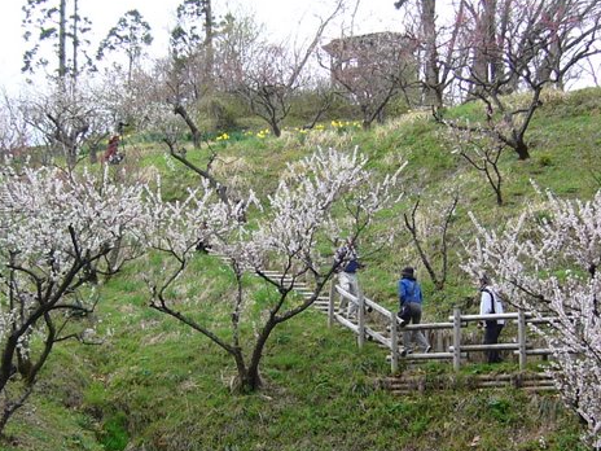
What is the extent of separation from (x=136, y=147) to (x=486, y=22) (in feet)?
44.8

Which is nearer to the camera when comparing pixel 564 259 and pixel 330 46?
pixel 564 259

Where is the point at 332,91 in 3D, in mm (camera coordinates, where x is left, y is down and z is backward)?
(-1312, -5507, -38338)

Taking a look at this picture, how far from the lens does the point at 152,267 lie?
978 inches

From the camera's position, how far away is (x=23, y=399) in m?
12.9

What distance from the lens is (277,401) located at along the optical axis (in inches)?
657

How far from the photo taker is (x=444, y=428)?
1502 cm

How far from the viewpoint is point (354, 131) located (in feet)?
106

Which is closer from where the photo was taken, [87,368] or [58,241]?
[58,241]

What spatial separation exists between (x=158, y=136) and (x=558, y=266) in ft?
67.7

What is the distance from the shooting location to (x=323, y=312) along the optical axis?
20.3 meters

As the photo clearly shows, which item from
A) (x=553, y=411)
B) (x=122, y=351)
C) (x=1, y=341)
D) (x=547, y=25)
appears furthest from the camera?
(x=547, y=25)

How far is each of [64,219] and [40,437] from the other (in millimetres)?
3603

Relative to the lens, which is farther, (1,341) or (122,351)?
(122,351)

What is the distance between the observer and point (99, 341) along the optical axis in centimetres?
1806

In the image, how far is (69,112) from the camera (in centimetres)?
3150

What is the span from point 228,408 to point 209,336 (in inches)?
59.3

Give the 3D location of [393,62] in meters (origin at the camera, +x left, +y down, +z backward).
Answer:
(-3.51, -6.13, -35.22)

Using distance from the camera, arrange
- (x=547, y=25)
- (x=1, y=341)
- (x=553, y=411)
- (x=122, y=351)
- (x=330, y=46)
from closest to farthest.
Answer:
(x=553, y=411) < (x=1, y=341) < (x=122, y=351) < (x=547, y=25) < (x=330, y=46)

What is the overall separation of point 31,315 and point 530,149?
54.1ft

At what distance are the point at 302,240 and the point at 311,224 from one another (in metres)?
0.34

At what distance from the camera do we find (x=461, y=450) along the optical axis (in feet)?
47.5

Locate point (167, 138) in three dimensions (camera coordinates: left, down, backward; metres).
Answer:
(4.17, -2.74, -29.24)
